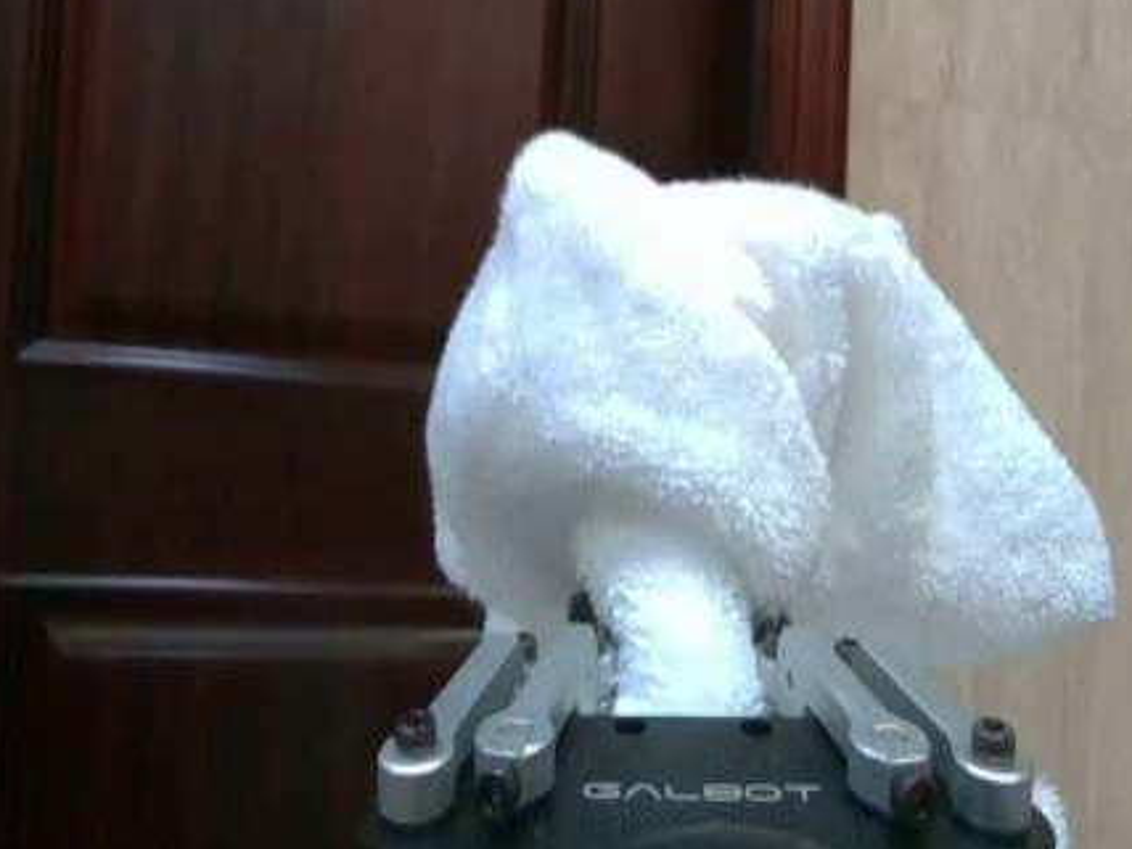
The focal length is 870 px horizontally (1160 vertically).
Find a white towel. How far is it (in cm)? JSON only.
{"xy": [715, 411], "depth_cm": 19.5}
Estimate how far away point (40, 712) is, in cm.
69.7
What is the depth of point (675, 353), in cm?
19.8
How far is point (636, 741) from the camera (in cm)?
14.6
